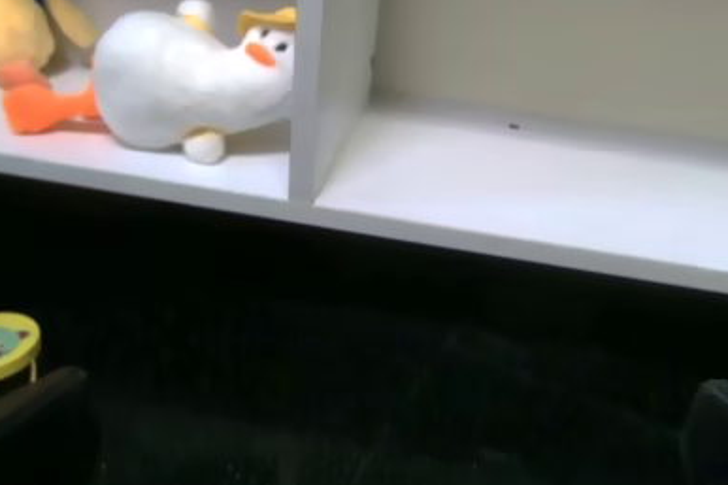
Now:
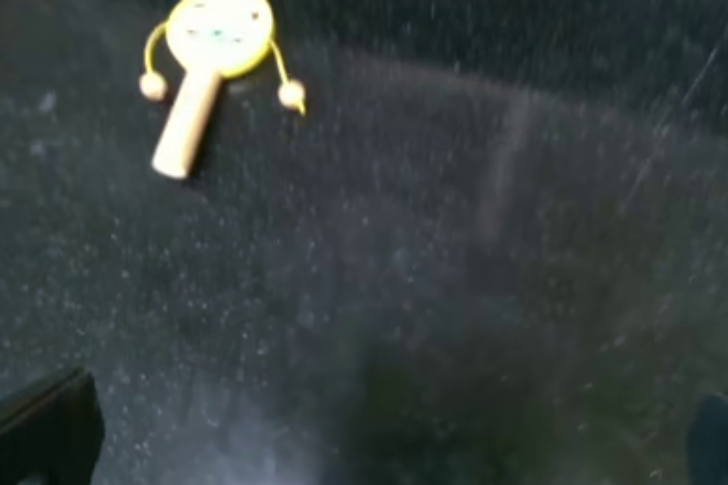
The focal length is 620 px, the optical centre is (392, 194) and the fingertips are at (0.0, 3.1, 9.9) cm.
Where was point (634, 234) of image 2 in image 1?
out of view
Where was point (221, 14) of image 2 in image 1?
out of view
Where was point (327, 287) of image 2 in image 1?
out of view
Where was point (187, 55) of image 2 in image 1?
out of view
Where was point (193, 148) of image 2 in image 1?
out of view
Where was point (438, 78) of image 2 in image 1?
[181, 416]
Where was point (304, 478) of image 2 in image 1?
out of view
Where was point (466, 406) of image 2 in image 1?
out of view
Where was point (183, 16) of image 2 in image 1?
out of view
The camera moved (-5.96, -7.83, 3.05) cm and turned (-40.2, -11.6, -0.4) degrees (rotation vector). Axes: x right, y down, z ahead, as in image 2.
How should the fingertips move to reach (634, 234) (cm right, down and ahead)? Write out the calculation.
Match in image 1: out of view, so can't triangulate
Estimated depth ≈ 25.5 cm
Right of the camera = (x − centre x) × depth / focal length = (634 − 392) × 25.5 / 620 = 10.0 cm
Down from the camera = (y − centre y) × depth / focal length = (234 − 194) × 25.5 / 620 = 1.6 cm
From the fingertips = (right, down, depth) − fingertips = (10.0, 1.6, 25.5) − (0.0, 3.1, 9.9) = (10.0, -1.5, 15.6) cm
Between the fingers? no
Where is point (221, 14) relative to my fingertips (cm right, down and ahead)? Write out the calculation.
Match in image 1: out of view, so can't triangulate
Estimated depth ≈ 28.5 cm
Right of the camera = (x − centre x) × depth / focal length = (221 − 392) × 28.5 / 620 = -7.9 cm
Down from the camera = (y − centre y) × depth / focal length = (14 − 194) × 28.5 / 620 = -8.3 cm
From the fingertips = (right, down, depth) − fingertips = (-7.9, -8.3, 28.5) − (0.0, 3.1, 9.9) = (-7.9, -11.4, 18.6) cm
Between the fingers? no
